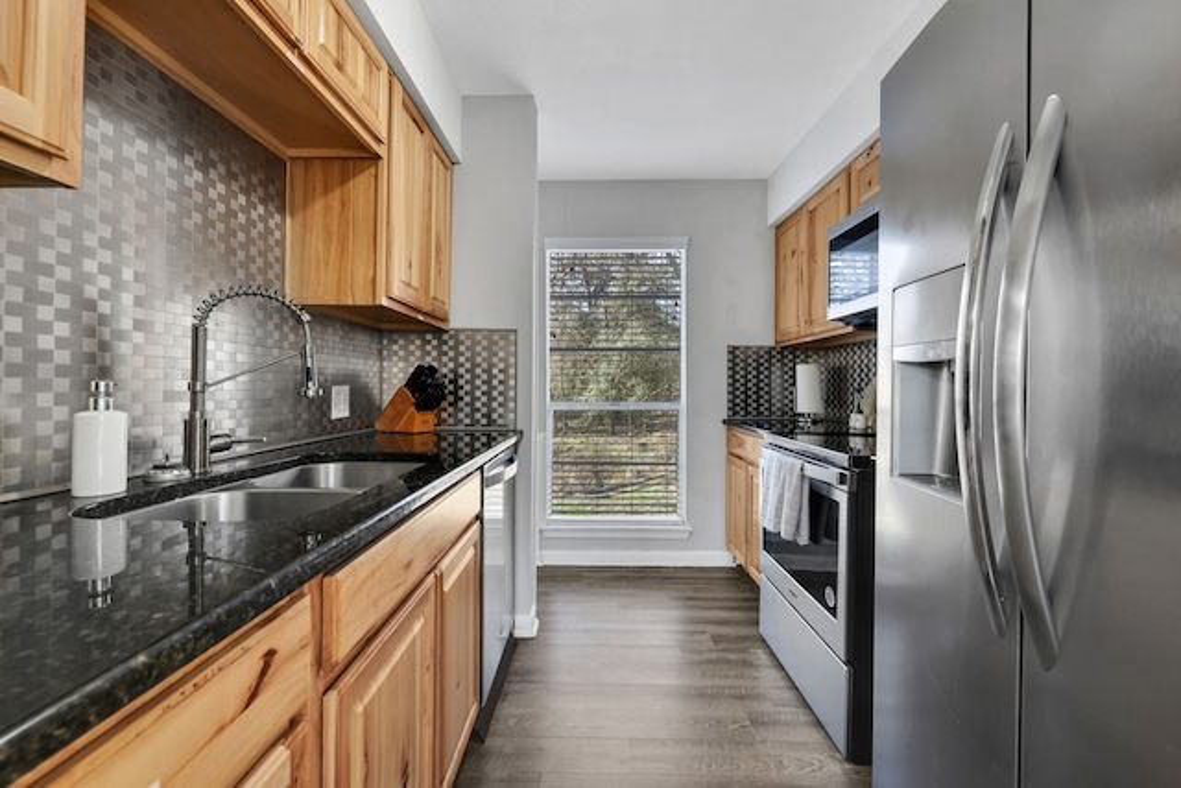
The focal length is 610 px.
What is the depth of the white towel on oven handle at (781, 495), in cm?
233.7
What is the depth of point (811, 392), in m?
3.547
